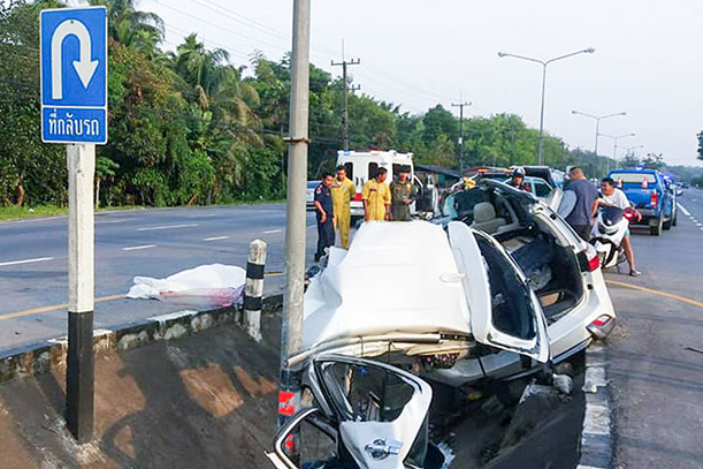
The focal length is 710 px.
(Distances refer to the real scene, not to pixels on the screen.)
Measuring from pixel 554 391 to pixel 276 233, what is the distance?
12.4 meters

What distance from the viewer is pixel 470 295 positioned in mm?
5378

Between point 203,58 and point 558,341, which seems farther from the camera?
point 203,58

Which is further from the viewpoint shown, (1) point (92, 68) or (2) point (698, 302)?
(2) point (698, 302)

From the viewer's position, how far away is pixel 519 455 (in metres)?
5.57

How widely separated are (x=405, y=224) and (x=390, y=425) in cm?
287

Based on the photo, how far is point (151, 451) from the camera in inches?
203

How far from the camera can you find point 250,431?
6.10m

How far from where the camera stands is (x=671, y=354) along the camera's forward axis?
7.02 metres

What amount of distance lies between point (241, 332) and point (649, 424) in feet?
12.9

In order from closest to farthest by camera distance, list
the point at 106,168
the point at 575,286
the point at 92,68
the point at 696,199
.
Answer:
the point at 92,68 < the point at 575,286 < the point at 106,168 < the point at 696,199

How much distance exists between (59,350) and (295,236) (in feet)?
7.04

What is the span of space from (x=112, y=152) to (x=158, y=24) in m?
8.46

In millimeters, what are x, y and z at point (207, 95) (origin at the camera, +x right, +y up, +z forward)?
(-7943, 7688, 39131)

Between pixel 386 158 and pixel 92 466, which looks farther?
pixel 386 158

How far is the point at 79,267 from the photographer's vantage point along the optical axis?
448cm

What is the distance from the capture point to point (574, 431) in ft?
18.6

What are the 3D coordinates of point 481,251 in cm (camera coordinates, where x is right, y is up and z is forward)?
(115, -15, 628)

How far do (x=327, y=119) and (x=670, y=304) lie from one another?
44181mm

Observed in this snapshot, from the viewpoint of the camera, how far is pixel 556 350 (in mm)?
6354

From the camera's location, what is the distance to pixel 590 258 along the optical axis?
6826mm

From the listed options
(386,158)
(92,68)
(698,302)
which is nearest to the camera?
(92,68)

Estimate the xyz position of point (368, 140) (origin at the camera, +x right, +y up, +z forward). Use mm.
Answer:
(1448, 7920, 59468)
